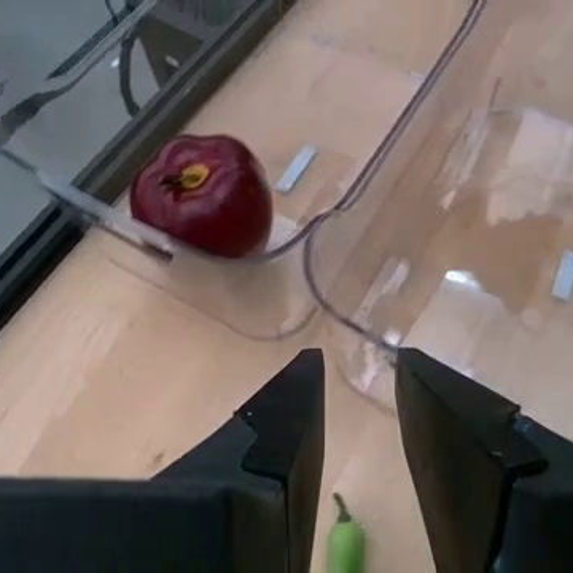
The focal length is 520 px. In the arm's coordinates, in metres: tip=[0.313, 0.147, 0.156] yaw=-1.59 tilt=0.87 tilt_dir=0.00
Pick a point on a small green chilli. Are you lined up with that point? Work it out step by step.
Small green chilli: at (344, 543)
Spot straight below the gripper: (343, 499)
Error right in the picture ≈ -0.001 m
Error up in the picture ≈ -0.021 m
Picture right, in the arm's axes = (cos(yaw), sin(yaw)) = (cos(-1.59), sin(-1.59)) = (-0.019, -1.000)
Picture up, in the arm's axes = (-sin(yaw), cos(yaw)) = (1.000, -0.019)
Move = error right × picture right + error up × picture up = -0.001 × (-0.019, -1.000) + (-0.021) × (1.000, -0.019) = (-0.021, 0.001) m
Target = tip + move = (0.313, 0.147) + (-0.021, 0.001) = (0.292, 0.148) m
Length of the move = √((-0.021)² + 0.001²) = 0.021 m
Lined up (within 0.02 m)? 0.021 ≥ 0.02, so no
